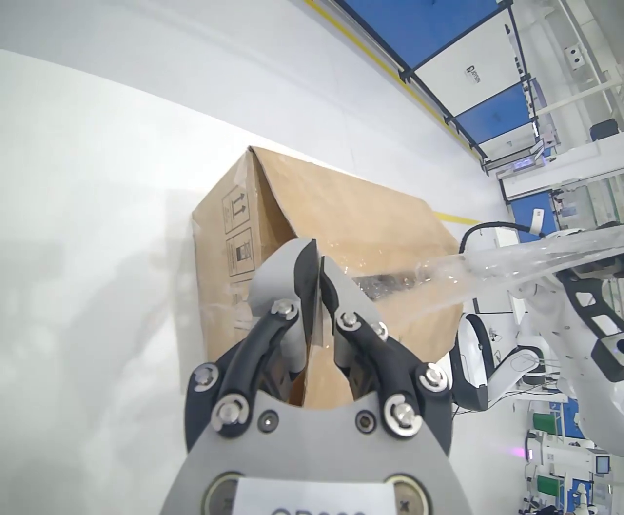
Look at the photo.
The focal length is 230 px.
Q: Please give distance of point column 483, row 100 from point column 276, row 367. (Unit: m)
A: Just about 4.27 metres.
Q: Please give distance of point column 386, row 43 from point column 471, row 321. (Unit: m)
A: Just about 2.63 metres.
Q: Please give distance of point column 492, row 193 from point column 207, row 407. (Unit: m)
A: Just about 6.05 metres.
